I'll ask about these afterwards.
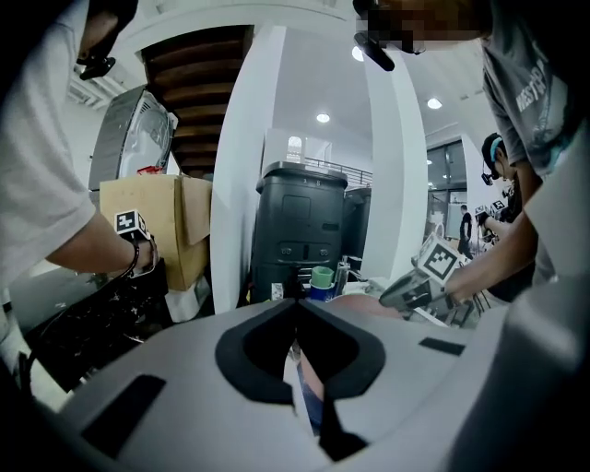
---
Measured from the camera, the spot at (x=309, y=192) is 76.4 centimetres away.
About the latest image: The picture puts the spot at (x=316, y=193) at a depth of 77.4 centimetres.
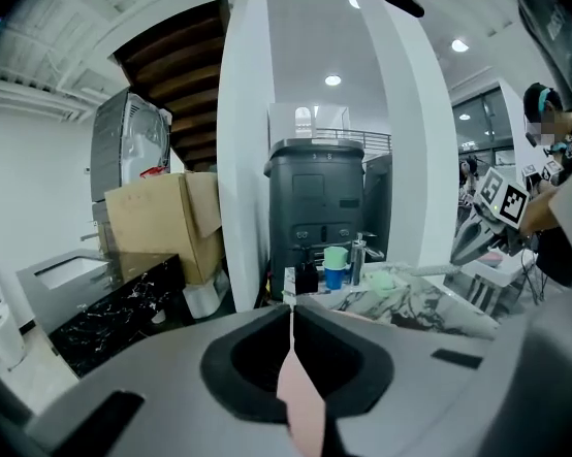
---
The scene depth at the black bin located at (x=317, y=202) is 78.3 centimetres.
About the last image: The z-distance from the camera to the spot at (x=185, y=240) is 55.4 centimetres.
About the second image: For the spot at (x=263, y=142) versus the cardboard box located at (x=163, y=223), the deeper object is the spot at (x=263, y=142).
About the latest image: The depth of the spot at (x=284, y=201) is 80.1 centimetres.
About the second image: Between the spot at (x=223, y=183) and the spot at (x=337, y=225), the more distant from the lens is the spot at (x=337, y=225).
